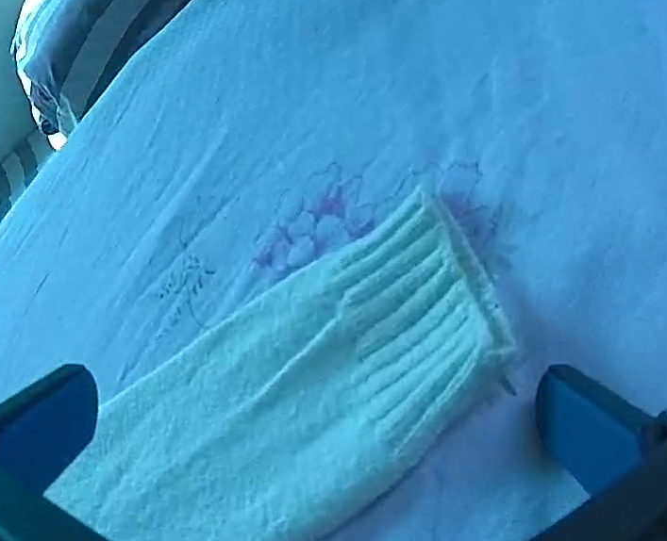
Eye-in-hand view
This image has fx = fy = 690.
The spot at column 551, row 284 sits 17 centimeters from the camera.
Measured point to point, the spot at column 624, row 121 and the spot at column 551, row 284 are 5 centimeters apart.
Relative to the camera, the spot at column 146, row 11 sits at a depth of 112 centimeters.
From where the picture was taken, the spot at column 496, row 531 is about 14 centimeters away.
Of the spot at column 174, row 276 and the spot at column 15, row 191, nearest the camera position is the spot at column 174, row 276.
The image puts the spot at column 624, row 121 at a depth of 18 centimeters.
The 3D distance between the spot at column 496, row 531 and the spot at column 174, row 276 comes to 18 centimeters.
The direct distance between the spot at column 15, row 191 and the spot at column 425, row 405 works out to 168 centimeters.
